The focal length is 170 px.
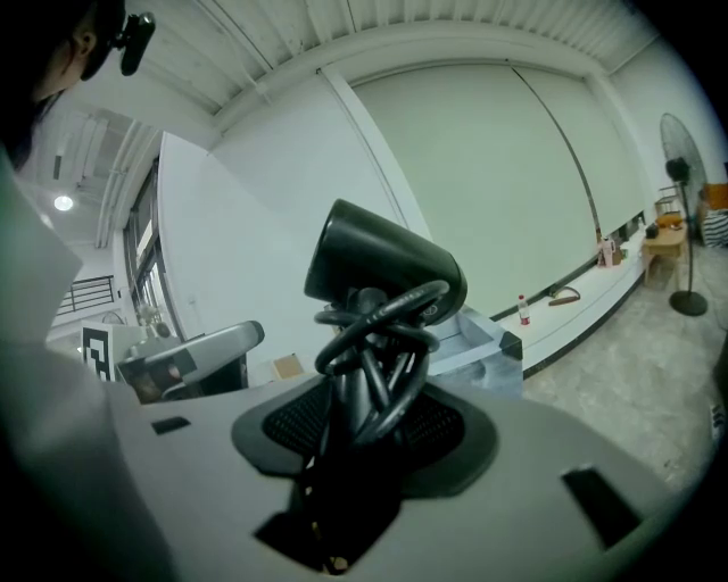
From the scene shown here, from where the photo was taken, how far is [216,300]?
109.5 cm

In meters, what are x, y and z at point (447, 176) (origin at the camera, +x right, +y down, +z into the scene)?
(0.514, -0.697, 0.896)

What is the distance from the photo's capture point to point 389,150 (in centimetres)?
76.1

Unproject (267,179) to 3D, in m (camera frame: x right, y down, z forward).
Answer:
(-0.617, -0.700, 0.900)

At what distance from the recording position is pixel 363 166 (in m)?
0.82

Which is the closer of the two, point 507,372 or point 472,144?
point 507,372

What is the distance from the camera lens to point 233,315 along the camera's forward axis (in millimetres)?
1085

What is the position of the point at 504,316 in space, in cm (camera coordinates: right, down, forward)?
(102.6, 20.5, 105.1)

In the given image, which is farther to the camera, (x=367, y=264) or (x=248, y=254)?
(x=248, y=254)

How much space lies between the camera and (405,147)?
0.90 meters

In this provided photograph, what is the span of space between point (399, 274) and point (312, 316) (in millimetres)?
958

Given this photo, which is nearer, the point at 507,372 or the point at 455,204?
the point at 507,372

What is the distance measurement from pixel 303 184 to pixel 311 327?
2.805ft

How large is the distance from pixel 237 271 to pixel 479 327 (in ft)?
4.53

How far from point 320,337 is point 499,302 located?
1.19 metres

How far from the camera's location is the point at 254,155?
884 millimetres

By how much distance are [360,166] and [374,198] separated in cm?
21.0

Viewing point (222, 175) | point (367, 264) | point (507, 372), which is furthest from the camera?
point (222, 175)

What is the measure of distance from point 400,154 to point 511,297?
118.5 cm

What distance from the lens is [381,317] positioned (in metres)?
0.08

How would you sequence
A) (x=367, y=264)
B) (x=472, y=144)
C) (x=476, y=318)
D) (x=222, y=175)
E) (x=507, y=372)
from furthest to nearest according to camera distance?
(x=222, y=175) → (x=472, y=144) → (x=476, y=318) → (x=507, y=372) → (x=367, y=264)

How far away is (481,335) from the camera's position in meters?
0.47

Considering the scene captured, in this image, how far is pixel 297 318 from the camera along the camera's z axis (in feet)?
3.31
